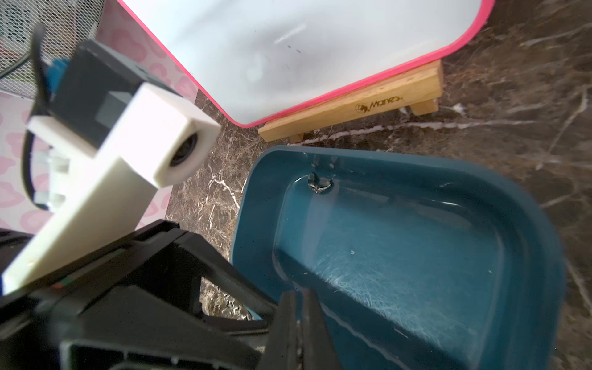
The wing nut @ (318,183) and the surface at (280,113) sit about 4 inches from each other.
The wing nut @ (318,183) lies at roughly 10 inches from the camera.
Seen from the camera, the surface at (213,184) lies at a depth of 18 inches.
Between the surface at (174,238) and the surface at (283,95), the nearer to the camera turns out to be the surface at (174,238).
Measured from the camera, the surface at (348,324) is 8 inches away.
